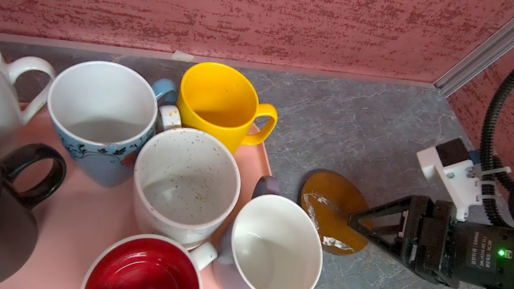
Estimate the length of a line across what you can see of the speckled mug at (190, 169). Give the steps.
True size ≈ 9.3 cm
Edges: (165, 236), (205, 132)
Size in pixels = √((205 - 165)² + (236 - 132)²) = 111 px
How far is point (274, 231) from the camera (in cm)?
30.2
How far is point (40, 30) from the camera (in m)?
0.38
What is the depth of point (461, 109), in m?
0.66
